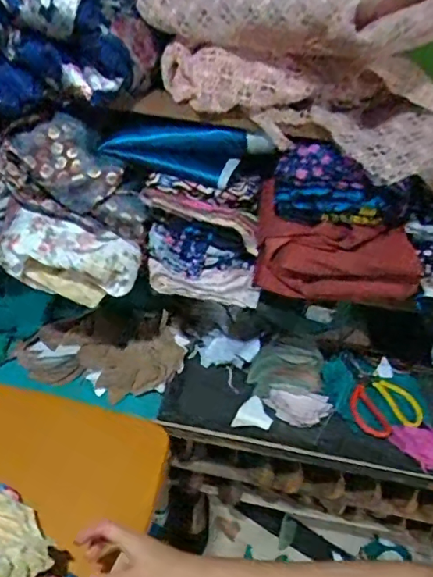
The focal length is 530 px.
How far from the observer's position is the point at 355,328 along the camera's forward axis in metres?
1.138

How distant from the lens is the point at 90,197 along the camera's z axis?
760 mm

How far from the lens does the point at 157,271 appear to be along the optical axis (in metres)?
0.813

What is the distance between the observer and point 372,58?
2.067ft

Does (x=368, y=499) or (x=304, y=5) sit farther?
(x=368, y=499)

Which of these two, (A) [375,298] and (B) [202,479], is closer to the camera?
(A) [375,298]

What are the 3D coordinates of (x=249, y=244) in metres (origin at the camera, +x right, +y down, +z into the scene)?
(0.046, -0.061, 0.794)

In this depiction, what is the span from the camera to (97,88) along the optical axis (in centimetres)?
70.0

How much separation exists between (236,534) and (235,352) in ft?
2.174

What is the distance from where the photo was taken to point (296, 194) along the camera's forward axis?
757 mm

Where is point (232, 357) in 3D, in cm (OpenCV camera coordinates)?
(3.0, 13.5, 101.4)

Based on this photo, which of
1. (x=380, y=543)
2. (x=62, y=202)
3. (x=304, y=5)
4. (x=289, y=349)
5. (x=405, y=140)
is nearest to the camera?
(x=304, y=5)

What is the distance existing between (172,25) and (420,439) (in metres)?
0.743

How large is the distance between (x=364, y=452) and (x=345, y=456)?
0.108 feet

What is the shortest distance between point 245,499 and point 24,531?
2.534 feet

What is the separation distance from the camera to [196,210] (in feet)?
2.547

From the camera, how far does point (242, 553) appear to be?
4.512ft

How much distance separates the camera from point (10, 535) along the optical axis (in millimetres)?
603

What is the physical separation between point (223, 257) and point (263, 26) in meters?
0.305

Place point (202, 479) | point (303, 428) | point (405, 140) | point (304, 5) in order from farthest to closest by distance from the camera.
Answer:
point (202, 479)
point (303, 428)
point (405, 140)
point (304, 5)

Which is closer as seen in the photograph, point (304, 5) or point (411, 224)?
point (304, 5)

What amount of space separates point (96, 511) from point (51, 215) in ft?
1.427

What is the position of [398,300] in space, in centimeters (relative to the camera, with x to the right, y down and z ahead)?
(26.3, 2.0, 79.5)
